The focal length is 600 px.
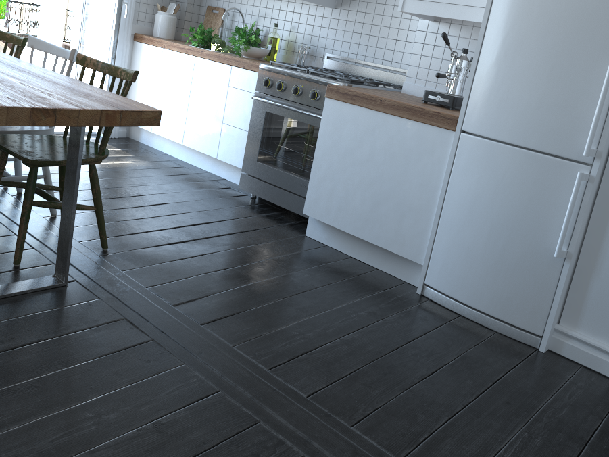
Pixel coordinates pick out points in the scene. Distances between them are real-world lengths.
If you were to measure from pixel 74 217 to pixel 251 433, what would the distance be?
3.53ft

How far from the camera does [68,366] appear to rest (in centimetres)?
186

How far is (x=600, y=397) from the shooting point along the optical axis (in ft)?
7.58

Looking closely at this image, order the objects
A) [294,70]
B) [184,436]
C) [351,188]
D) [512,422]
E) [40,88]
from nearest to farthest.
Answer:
[184,436] < [512,422] < [40,88] < [351,188] < [294,70]

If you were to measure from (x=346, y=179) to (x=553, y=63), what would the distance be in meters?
1.18

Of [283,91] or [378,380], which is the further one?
[283,91]

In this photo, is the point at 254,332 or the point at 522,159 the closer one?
the point at 254,332

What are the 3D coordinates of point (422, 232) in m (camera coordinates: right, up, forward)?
(0.57, -0.02, 2.88)

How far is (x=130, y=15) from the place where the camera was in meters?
4.61

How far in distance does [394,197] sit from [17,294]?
1714 millimetres

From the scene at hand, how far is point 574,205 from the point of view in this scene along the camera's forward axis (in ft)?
7.91

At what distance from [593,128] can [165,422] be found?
1.86 m

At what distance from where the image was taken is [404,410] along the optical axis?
1.99 metres

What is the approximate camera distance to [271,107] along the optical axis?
3.65 metres

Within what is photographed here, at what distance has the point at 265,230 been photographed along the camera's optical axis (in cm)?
342

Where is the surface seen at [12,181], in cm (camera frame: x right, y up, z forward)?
(-128, 21, 260)

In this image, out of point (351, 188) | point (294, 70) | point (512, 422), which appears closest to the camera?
point (512, 422)

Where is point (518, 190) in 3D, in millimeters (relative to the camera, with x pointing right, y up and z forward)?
(909, 163, 2528)

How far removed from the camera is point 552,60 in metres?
2.36

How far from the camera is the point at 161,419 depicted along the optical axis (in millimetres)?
1715

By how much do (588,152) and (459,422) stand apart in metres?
1.15

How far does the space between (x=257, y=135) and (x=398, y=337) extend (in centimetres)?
179

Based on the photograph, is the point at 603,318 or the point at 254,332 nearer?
the point at 254,332
